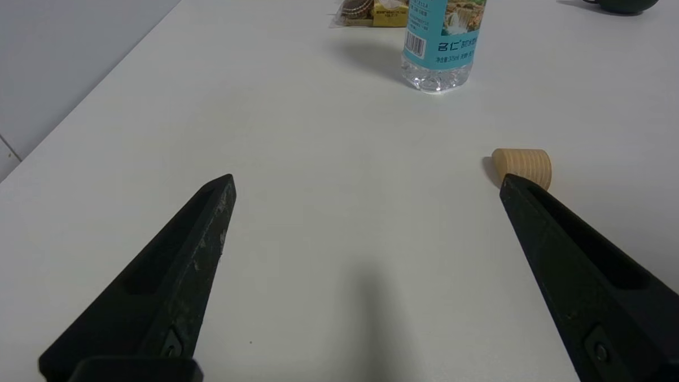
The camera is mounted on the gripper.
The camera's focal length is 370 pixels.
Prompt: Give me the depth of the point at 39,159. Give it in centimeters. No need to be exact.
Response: 33

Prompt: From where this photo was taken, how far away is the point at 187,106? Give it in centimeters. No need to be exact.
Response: 38

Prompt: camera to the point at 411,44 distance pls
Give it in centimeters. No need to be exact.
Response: 38

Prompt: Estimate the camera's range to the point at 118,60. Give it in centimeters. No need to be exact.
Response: 46

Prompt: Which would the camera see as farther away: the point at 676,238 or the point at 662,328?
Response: point at 676,238

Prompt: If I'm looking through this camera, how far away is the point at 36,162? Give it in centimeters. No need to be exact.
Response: 32

